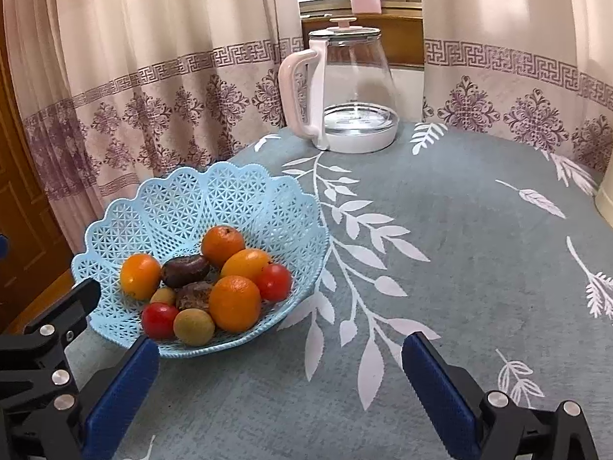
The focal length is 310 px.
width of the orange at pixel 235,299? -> 35 millimeters
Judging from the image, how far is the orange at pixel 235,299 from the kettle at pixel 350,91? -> 364 millimeters
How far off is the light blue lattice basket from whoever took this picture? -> 306 millimeters
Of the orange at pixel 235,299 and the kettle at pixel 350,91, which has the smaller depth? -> The orange
